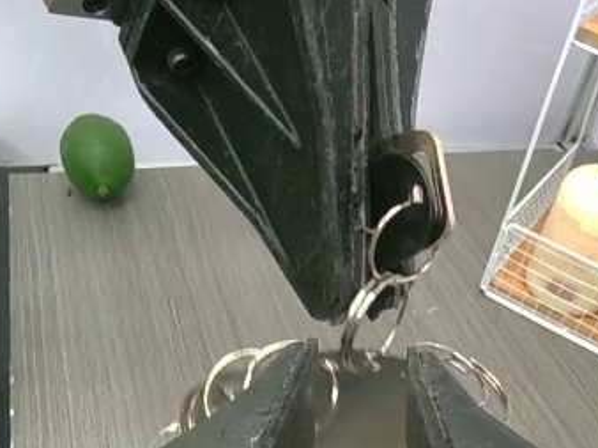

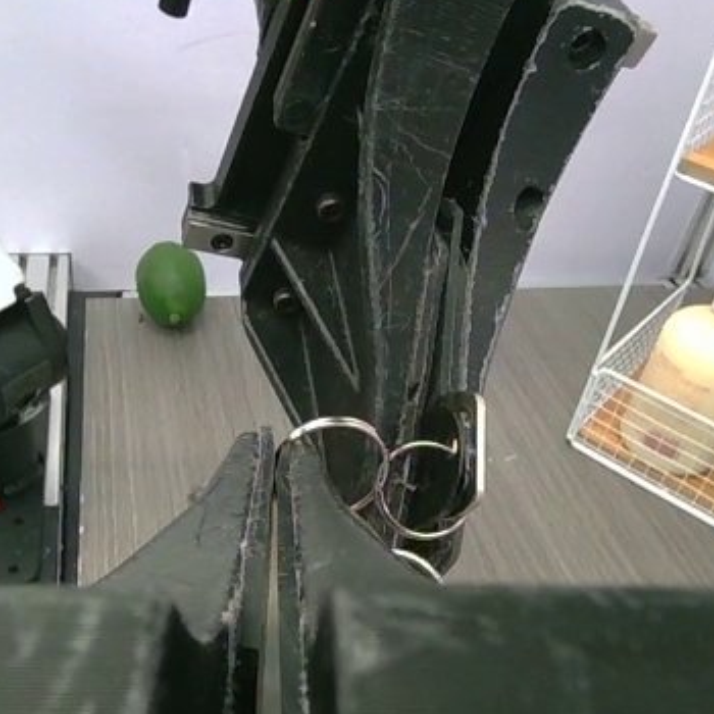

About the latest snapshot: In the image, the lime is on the left.
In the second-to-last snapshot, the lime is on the left.
